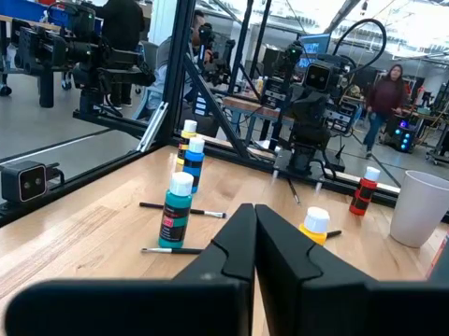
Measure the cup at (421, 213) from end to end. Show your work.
Actual size ≈ 13.8 cm
Edges: (411, 247), (434, 176)
Apparent size = √((434 - 411)² + (247 - 176)²) = 75 px
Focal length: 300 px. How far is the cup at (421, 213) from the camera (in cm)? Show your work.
Distance = focal length × actual size / apparent size = 300 × 13.8 / 75 = 55.2 cm
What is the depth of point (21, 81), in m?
4.35
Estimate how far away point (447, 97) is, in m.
5.16
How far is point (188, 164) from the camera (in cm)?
54.5
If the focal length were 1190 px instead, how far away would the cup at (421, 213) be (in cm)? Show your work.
Distance = focal length × actual size / apparent size = 1190 × 13.8 / 75 = 219.0 cm
